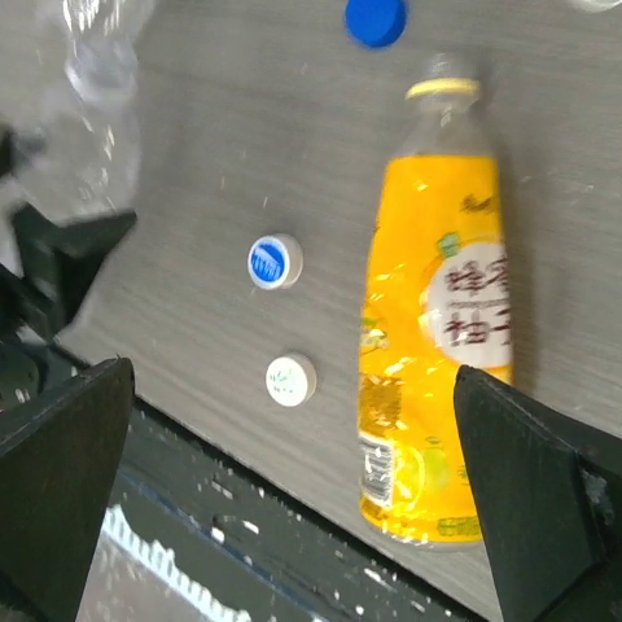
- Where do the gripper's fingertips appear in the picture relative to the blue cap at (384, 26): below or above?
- below
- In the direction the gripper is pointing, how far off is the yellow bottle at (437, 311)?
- 7.1 centimetres
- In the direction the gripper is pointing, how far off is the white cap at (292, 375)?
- 10.3 centimetres
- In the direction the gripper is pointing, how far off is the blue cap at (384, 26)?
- 20.2 centimetres
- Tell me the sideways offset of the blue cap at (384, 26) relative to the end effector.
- 4.3 centimetres to the right
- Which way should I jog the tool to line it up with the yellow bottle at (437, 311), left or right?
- right
